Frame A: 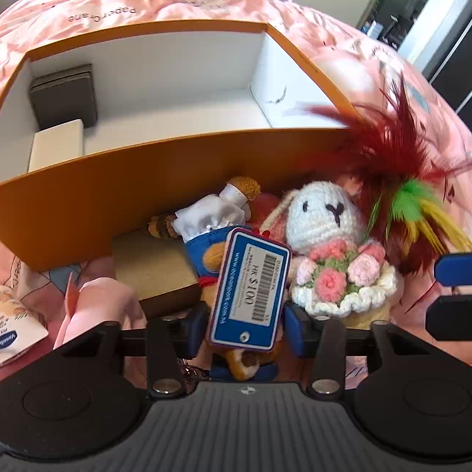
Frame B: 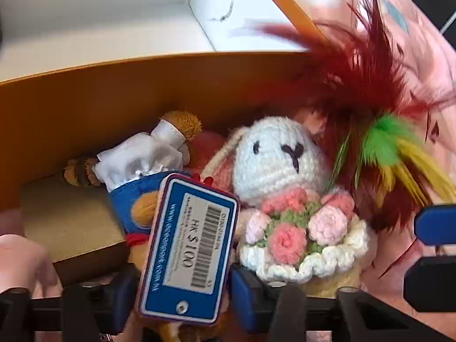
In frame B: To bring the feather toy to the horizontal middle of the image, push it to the left.
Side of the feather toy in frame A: right.
